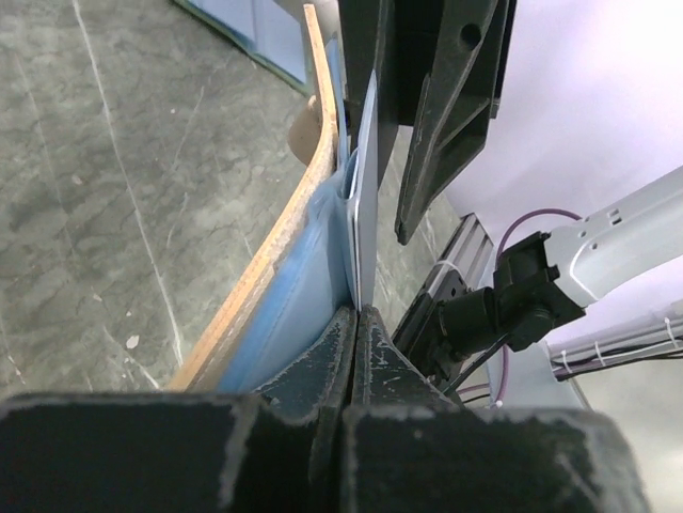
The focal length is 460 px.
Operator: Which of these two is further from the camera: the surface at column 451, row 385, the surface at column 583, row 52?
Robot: The surface at column 583, row 52
